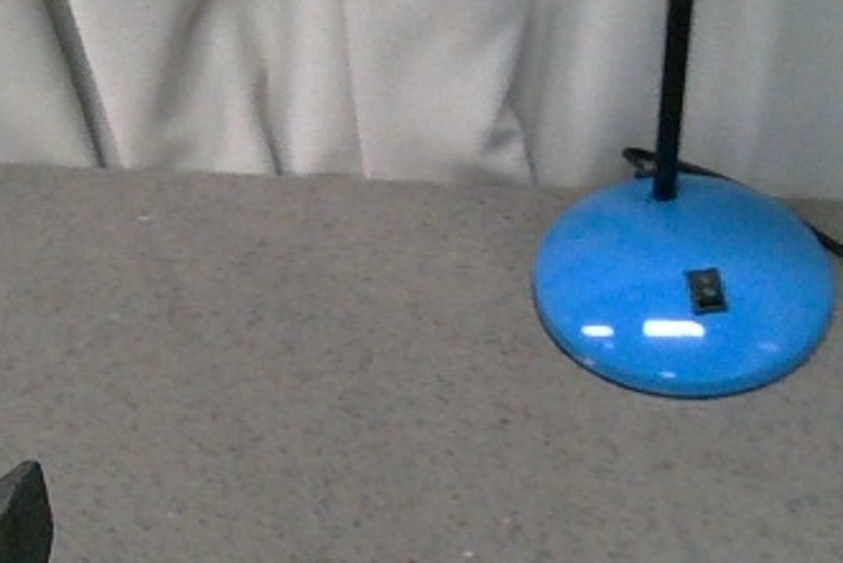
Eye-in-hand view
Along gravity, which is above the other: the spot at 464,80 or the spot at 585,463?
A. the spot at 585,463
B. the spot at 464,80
B. the spot at 464,80
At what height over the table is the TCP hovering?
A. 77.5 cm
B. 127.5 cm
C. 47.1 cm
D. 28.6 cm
D. 28.6 cm
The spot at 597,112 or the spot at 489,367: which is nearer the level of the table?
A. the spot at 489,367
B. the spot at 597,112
A. the spot at 489,367
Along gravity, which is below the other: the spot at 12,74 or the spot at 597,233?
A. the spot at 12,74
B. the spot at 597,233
B. the spot at 597,233
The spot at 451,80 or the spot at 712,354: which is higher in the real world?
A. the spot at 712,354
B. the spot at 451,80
B. the spot at 451,80
